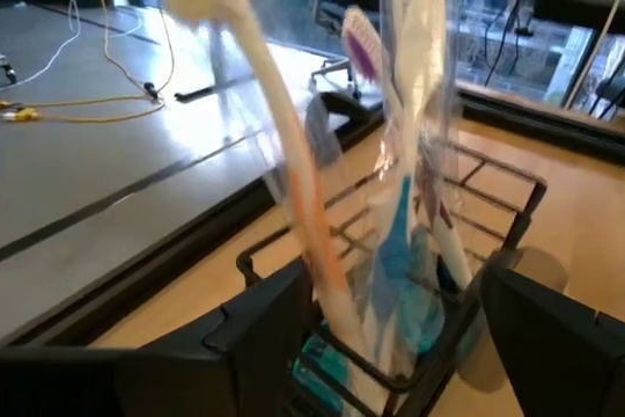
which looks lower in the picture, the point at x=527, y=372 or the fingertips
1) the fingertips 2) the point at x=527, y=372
2
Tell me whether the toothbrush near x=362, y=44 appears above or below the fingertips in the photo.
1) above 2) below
1
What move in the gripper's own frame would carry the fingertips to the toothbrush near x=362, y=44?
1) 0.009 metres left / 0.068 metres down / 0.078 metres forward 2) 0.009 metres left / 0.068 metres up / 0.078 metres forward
2
